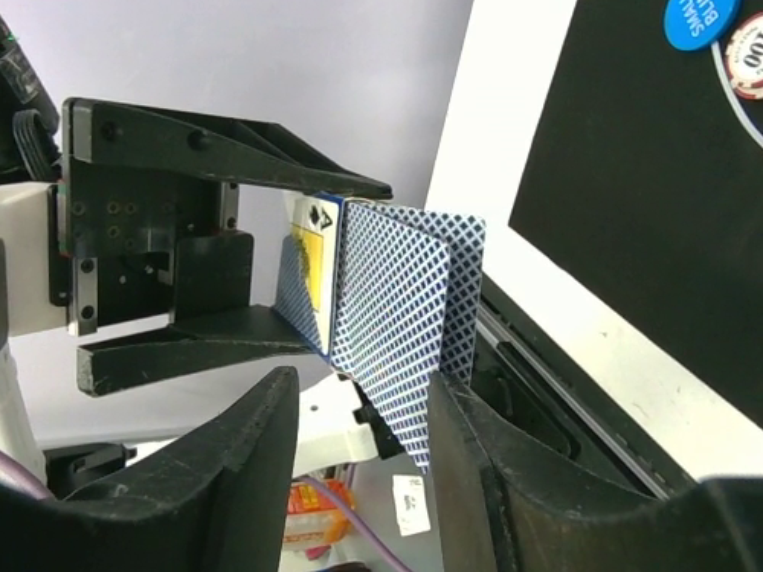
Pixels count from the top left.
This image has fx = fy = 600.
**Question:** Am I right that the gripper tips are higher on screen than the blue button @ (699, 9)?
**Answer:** no

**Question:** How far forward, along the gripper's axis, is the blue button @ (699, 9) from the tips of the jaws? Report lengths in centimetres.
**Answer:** 29.0 cm

